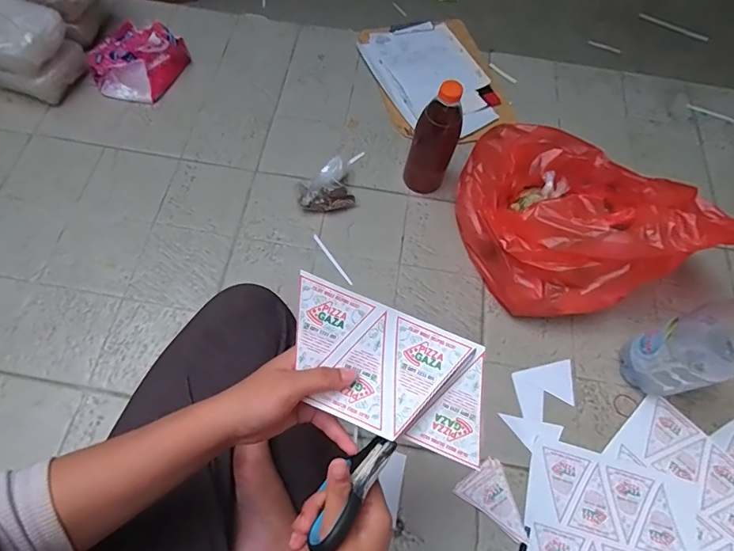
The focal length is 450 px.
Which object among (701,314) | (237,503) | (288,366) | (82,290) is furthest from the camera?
(82,290)

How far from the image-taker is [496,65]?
3.033 feet

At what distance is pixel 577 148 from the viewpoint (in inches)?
28.06

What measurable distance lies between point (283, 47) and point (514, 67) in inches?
18.46

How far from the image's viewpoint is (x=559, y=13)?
55.05 inches

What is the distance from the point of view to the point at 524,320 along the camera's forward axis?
0.690 m

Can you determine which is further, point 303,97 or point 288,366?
point 303,97

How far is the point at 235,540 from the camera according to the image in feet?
1.455

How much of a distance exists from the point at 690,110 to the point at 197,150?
0.946 m

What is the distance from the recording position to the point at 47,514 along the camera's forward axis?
28.9 centimetres

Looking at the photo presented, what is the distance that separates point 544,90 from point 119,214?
818 millimetres

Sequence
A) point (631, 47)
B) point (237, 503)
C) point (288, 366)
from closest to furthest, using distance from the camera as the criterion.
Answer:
point (288, 366), point (237, 503), point (631, 47)

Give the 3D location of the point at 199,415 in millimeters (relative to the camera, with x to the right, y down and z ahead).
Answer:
(-124, 103, 323)

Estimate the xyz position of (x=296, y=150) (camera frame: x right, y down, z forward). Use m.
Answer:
(-0.129, -0.226, 0.800)

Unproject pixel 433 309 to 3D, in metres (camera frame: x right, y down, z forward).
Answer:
(0.098, 0.051, 0.686)

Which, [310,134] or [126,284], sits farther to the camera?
[310,134]

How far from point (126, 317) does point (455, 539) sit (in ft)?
1.753

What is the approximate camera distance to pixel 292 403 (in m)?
0.322

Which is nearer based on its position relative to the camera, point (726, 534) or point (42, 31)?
point (726, 534)

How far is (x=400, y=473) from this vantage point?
1.902ft

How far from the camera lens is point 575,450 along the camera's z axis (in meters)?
0.616

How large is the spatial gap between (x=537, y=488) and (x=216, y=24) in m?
1.014

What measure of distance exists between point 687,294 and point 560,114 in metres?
0.388
